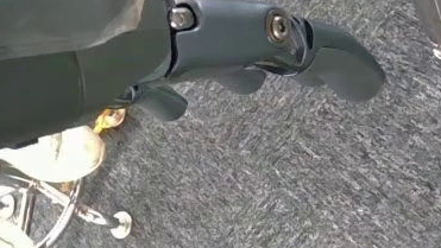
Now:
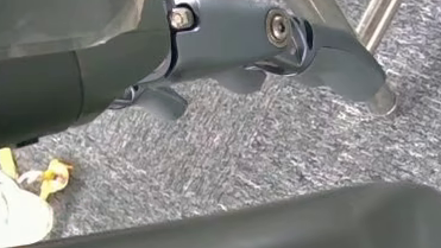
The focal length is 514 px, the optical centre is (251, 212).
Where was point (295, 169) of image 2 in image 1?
[360, 144]
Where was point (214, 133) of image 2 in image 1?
[280, 92]
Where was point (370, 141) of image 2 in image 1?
out of view
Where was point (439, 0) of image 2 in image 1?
out of view
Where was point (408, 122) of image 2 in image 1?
out of view
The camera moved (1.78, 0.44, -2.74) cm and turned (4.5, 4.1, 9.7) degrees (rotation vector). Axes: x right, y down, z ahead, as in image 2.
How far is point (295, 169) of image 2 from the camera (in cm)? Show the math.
In image 1: (360, 144)
Lens distortion: small
With the camera's turn undone = (360, 144) rotated by (-4.5, -4.1, -9.7) degrees = (312, 171)
Disparity in x = 312 - 295 = 17 px
Pixels from centre = 312 - 251 = 61 px
Depth = (focal length * move right - pixels from centre * move ahead) / disparity = (514 * 1.78 - 61 * (-2.74)) / 17 = (914.92 - (-167.14)) / 17 = 1082.06 / 17 = 63.7 cm
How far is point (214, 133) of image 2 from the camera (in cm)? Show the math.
In image 1: (280, 92)
Lens distortion: small
With the camera's turn undone = (280, 92) rotated by (-4.5, -4.1, -9.7) degrees = (226, 134)
Disparity in x = 226 - 214 = 12 px
Pixels from centre = 226 - 251 = -25 px
Depth = (focal length * move right - pixels from centre * move ahead) / disparity = (514 * 1.78 - (-25) * (-2.74)) / 12 = (914.92 - 68.5) / 12 = 846.42 / 12 = 70.5 cm
